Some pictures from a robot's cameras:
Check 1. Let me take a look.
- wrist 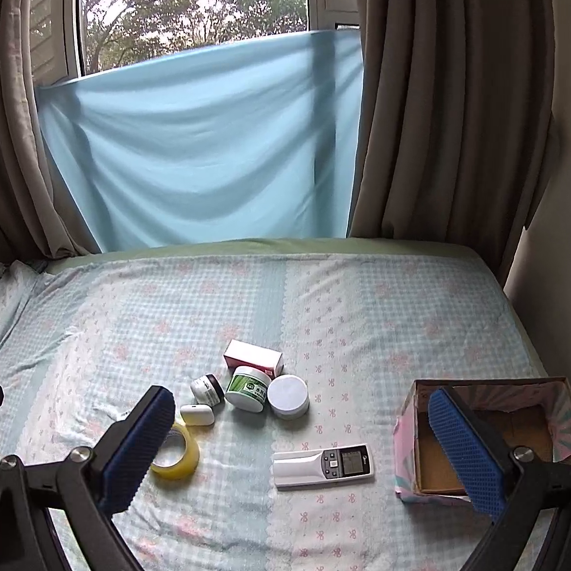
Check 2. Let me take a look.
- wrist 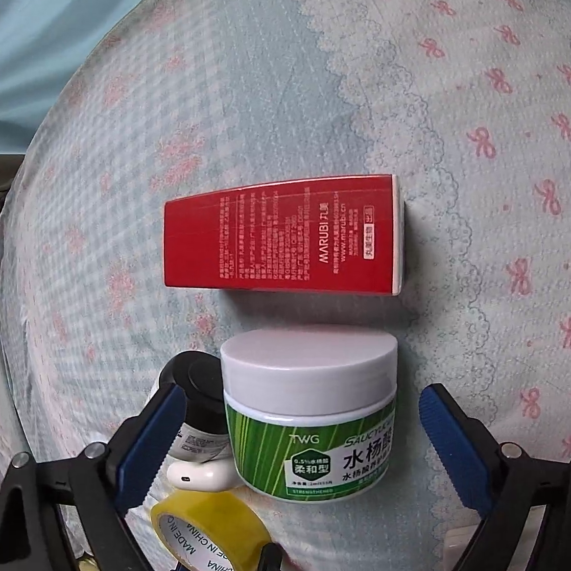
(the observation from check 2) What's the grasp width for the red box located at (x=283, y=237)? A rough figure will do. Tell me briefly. That'd be about 4 centimeters.
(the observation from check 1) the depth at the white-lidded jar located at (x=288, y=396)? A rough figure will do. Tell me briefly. Maybe 49 centimeters.
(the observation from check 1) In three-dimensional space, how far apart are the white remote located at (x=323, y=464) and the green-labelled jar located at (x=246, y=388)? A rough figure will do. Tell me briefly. Around 17 centimeters, point to point.
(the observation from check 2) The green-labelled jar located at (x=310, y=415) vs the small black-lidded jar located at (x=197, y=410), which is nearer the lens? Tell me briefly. That would be the green-labelled jar.
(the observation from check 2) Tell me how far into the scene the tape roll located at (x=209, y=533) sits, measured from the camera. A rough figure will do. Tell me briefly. It's roughly 15 centimeters from the lens.
